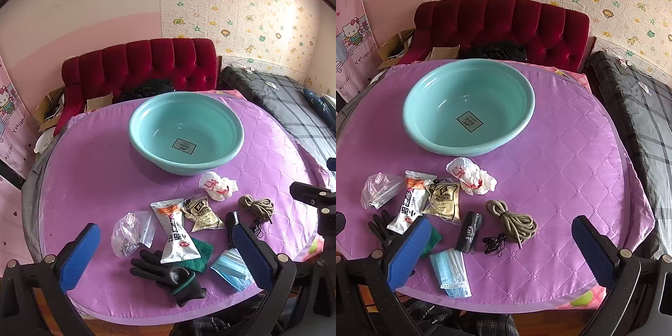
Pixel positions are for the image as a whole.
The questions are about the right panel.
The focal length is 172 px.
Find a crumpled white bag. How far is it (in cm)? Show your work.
Pixel: (472, 178)
Edges: (451, 160), (487, 192)
Size in pixels = sqrt((487 - 451)^2 + (192 - 160)^2) = 48 px
Physical size ≈ 8.7 cm
Distance = focal length * physical size / size in pixels = 172 * 8.7 / 48 = 31.2 cm
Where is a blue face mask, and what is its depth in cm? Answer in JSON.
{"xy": [451, 272], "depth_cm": 23.5}
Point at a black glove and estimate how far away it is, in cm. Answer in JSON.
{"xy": [379, 226], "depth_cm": 26.7}
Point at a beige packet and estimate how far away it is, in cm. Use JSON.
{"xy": [444, 200], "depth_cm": 29.9}
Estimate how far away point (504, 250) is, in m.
0.287
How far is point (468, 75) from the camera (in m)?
0.384
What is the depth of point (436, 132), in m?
0.369
